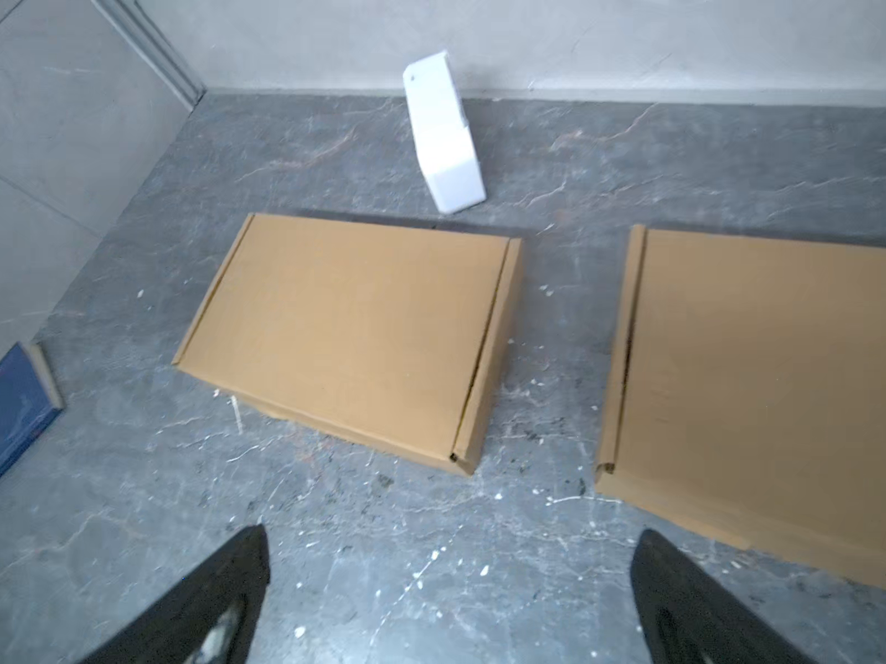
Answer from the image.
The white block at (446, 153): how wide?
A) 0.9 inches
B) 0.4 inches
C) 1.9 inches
C)

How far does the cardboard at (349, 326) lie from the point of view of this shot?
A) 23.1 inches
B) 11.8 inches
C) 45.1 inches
B)

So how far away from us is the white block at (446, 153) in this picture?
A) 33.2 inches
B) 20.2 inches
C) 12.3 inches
C)

